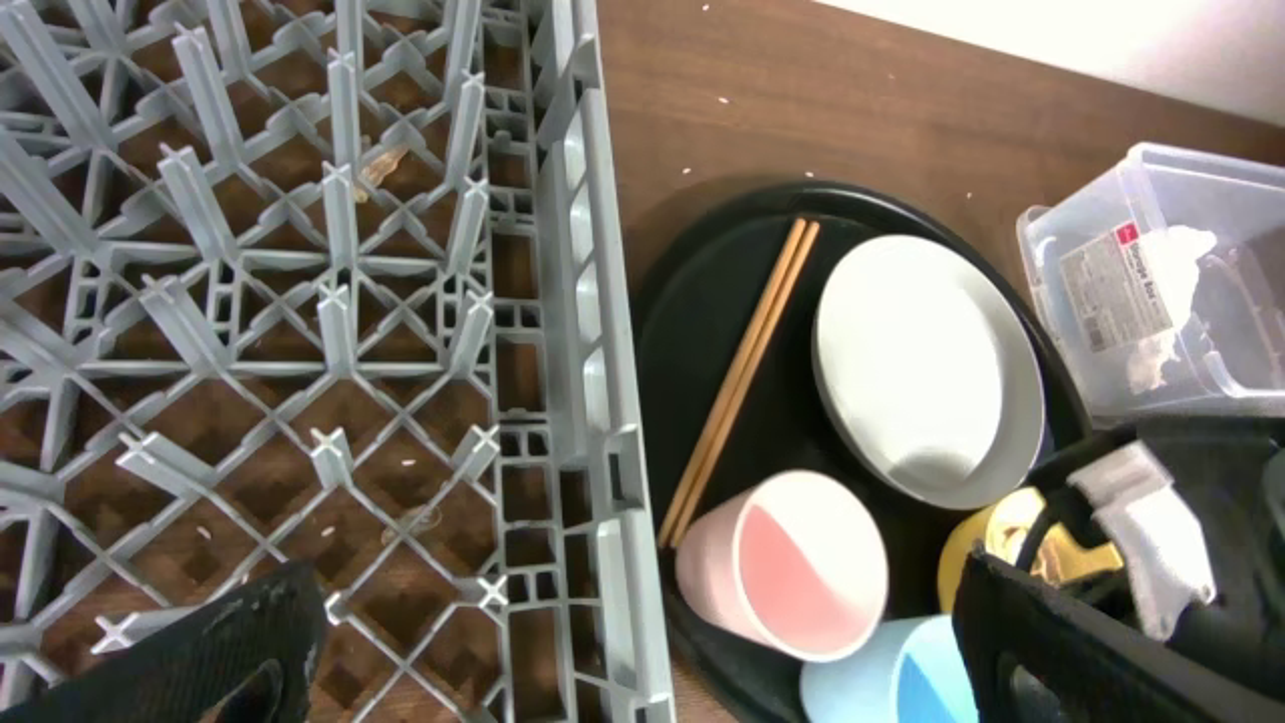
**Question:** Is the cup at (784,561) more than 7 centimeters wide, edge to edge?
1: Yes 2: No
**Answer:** 1

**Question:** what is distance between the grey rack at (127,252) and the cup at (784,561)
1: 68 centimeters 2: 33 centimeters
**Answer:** 2

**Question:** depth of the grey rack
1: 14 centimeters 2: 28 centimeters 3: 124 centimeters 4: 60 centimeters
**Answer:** 2

